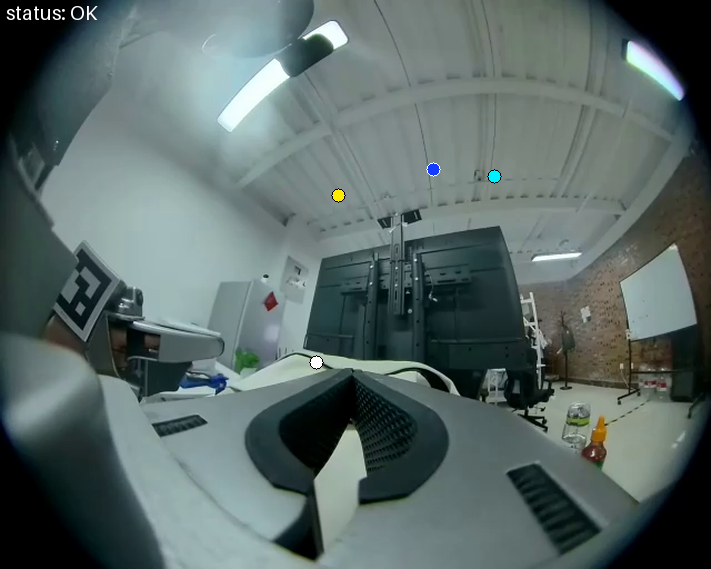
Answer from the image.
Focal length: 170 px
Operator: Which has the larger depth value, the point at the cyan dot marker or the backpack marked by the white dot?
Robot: point at the cyan dot marker
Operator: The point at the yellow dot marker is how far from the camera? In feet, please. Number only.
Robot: 7.2
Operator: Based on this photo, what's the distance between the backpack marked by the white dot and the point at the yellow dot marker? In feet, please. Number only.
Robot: 7.8
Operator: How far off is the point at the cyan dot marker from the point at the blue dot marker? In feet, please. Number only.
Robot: 2.7
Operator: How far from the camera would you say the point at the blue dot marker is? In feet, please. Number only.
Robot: 5.4
